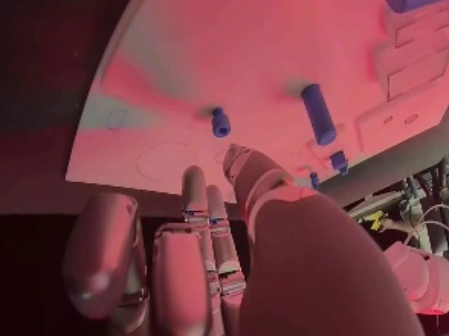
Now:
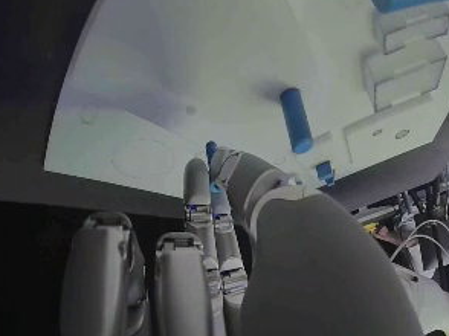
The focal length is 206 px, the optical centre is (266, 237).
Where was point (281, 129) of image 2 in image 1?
[300, 123]
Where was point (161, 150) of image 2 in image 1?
[184, 152]
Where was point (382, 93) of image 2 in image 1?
[394, 83]
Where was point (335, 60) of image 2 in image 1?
[351, 55]
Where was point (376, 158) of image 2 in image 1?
[386, 144]
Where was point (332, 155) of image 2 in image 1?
[345, 144]
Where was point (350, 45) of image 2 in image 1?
[364, 41]
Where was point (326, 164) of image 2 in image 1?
[339, 153]
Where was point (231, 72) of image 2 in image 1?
[257, 72]
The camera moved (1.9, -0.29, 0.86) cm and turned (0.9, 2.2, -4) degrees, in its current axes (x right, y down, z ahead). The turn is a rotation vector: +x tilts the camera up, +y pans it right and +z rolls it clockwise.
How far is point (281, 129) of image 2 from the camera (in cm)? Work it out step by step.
In image 1: (300, 123)
Lens distortion: too large to triangulate
Estimated depth ≈ 19.7 cm
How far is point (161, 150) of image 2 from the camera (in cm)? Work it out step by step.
In image 1: (184, 152)
Lens distortion: too large to triangulate
Estimated depth ≈ 18.0 cm
